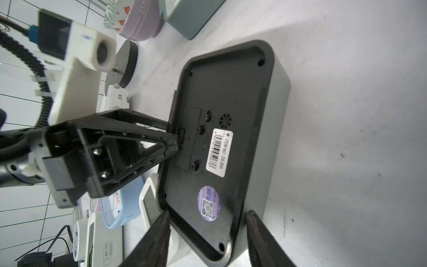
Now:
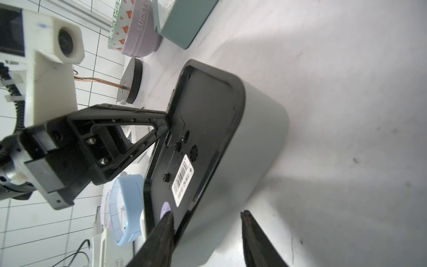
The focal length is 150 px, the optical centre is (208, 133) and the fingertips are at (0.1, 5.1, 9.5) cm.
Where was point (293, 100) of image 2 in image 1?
[294, 102]
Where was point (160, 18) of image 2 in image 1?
[166, 3]
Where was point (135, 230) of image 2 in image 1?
[128, 213]
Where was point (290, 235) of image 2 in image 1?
[283, 214]
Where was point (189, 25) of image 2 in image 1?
[197, 16]
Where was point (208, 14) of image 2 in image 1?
[217, 8]
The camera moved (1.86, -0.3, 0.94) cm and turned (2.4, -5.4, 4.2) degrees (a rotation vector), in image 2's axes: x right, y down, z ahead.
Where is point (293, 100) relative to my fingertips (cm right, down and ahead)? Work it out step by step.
Same point in image 1: (294, 102)
Lens distortion: small
Without the rotation = (294, 102) rotated by (-2.4, 5.4, -4.2) degrees = (311, 100)
Disparity in x = 311 - 293 = 18 px
Pixels from centre = 311 - 208 = 103 px
Depth = (focal length · move right - pixels from centre · move ahead) / disparity = (150 · 1.86 - 103 · 0.94) / 18 = (279 - 96.82) / 18 = 182.18 / 18 = 10.1 cm
Right of the camera ≈ 5.7 cm
Down from the camera ≈ -2.0 cm
Offset = (right, down, depth) - fingertips = (5.7, -2.0, 10.1) - (0.1, 5.1, 9.5) = (5.6, -7.1, 0.6) cm
Between the fingers? no
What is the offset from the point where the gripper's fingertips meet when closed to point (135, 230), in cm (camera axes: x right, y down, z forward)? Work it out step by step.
Same point in image 1: (128, 213)
Lens distortion: small
Without the rotation = (128, 213) rotated by (-2.4, 5.4, -4.2) degrees = (150, 223)
Disparity in x = 150 - 135 = 15 px
Pixels from centre = 150 - 208 = -58 px
Depth = (focal length · move right - pixels from centre · move ahead) / disparity = (150 · 1.86 - (-58) · 0.94) / 15 = (279 - (-54.52)) / 15 = 333.52 / 15 = 22.2 cm
Right of the camera ≈ -10.9 cm
Down from the camera ≈ 13.4 cm
Offset = (right, down, depth) - fingertips = (-10.9, 13.4, 22.2) - (0.1, 5.1, 9.5) = (-11.0, 8.3, 12.7) cm
Between the fingers? no
